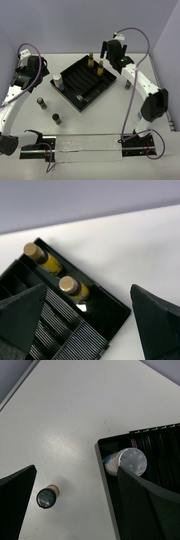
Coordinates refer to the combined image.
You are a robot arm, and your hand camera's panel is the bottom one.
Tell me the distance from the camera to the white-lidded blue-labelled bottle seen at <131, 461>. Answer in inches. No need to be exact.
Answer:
11
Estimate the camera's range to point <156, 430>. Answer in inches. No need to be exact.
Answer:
16
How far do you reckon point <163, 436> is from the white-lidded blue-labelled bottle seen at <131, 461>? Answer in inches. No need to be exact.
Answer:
9
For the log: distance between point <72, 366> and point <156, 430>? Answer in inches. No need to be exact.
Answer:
13
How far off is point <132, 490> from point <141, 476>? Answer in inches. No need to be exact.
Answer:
14
